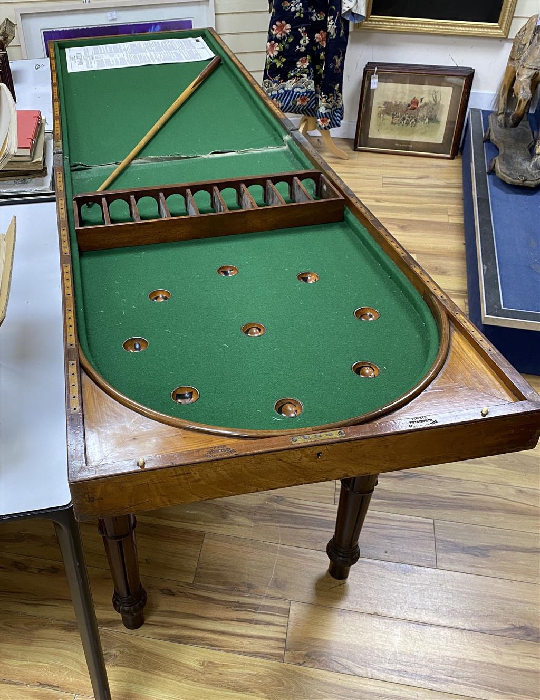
Tell me the distance from the viewpoint to the wooden cue stick. Measure in cm. Number only.
=> 297
is the framed picture on wall at <412, 108> thinner than 20 cm across
=> no
How long is the wooden scoring rack please? Measure in cm. Number only.
=> 65
Which is closer to the camera if you compare the printed score card and the wooden scoring rack?
=> wooden scoring rack
Longest visible extent of the printed score card? Measure in cm. Number only.
=> 51
